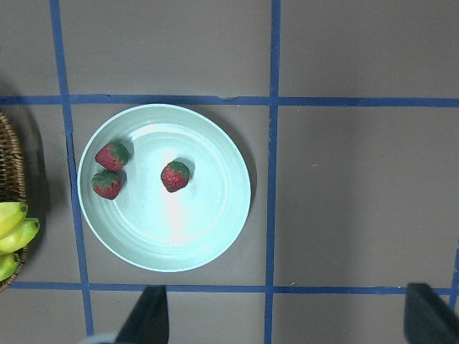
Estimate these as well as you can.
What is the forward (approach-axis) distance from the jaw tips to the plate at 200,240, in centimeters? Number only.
31

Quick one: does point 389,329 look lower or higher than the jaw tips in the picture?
lower

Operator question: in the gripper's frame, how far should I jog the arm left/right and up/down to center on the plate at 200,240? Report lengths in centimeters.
left 9 and down 8

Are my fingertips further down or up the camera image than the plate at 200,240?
down

